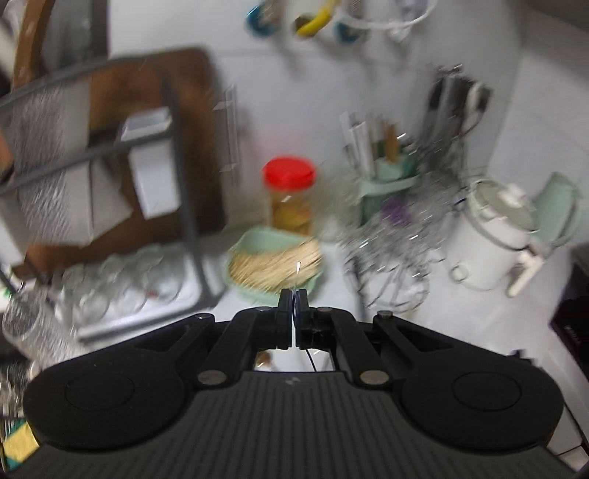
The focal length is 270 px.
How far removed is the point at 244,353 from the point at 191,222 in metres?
0.270

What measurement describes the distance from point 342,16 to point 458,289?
0.548m

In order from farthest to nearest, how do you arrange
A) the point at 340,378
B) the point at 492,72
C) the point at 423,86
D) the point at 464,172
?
1. the point at 464,172
2. the point at 492,72
3. the point at 423,86
4. the point at 340,378

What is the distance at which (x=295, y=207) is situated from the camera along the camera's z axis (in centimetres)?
48.0

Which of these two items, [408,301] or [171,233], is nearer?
[171,233]

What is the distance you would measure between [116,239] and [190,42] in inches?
12.52

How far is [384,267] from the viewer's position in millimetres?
530

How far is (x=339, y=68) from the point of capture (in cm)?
44.3

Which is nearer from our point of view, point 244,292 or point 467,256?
point 244,292

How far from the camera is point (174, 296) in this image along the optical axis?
42.3 centimetres

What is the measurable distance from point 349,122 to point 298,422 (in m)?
0.482

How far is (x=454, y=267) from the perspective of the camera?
0.500 m

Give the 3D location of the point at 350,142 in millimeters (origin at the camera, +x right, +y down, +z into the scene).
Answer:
(105, -165, 487)

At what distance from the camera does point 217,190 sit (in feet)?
1.375

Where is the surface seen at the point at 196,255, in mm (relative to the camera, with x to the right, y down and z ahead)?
(-129, 30, 350)

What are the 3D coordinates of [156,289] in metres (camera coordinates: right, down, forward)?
(-0.223, 0.092, 0.404)

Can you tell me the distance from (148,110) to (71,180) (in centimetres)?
15.8

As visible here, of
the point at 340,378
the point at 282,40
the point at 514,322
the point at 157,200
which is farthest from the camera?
the point at 514,322

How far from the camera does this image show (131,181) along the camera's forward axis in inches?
10.86

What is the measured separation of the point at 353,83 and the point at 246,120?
0.733ft

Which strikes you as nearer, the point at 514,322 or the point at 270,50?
the point at 270,50

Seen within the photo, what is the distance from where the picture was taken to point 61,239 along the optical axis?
9.84 inches

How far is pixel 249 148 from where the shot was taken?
1.555ft
